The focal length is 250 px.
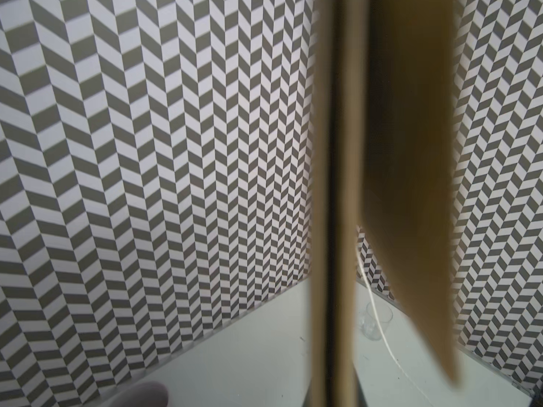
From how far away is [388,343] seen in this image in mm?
601

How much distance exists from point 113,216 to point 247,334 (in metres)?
0.403

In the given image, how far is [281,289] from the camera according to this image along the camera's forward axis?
801 mm

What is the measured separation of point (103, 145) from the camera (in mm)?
422

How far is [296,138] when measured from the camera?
2.097 feet

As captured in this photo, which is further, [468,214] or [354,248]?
[468,214]

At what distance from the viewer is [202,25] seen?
0.434 m

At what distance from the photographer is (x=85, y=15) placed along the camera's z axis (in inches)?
14.18

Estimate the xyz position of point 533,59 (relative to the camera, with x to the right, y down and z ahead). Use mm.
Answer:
(521, -276, 407)

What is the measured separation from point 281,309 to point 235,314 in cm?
12.7

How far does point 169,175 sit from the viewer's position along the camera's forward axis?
494 mm

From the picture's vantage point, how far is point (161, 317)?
0.588 m

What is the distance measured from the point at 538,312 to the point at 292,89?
76.6 centimetres

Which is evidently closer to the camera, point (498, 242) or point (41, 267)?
point (41, 267)

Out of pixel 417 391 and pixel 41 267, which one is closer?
pixel 41 267

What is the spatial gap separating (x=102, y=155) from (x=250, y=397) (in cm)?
49.8

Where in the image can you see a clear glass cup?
(383, 318)

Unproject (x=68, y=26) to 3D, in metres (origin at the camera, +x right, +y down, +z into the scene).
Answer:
(-0.230, -0.194, 0.357)
